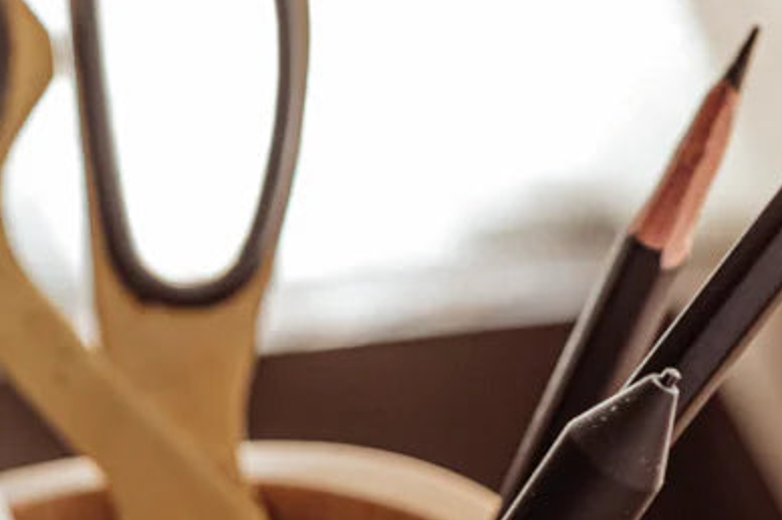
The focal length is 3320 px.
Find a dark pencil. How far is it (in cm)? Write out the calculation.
Location: (635, 277)
Endpoints: (510, 504), (756, 35)
Size in the image = sqrt((756 - 510)**2 + (504 - 35)**2) = 530 px
True size ~ 5.0 cm
Depth = focal length * true size / size in the image = 3320 * 5.0 / 530 = 31.3 cm
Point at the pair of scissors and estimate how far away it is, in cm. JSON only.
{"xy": [140, 315], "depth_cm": 34.0}
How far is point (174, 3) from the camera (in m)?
0.449
